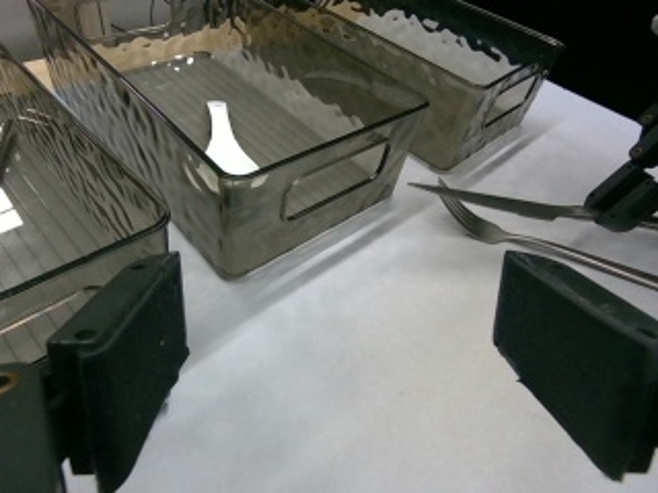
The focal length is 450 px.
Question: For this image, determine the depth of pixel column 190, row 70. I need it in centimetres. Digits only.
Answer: 41.1

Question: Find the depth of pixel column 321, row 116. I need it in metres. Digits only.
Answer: 0.359

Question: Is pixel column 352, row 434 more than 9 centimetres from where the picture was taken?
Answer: yes

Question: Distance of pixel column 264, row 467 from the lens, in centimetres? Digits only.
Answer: 19.1

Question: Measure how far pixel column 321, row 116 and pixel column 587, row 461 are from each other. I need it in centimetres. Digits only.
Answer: 28.3

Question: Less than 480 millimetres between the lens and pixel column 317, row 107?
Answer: yes

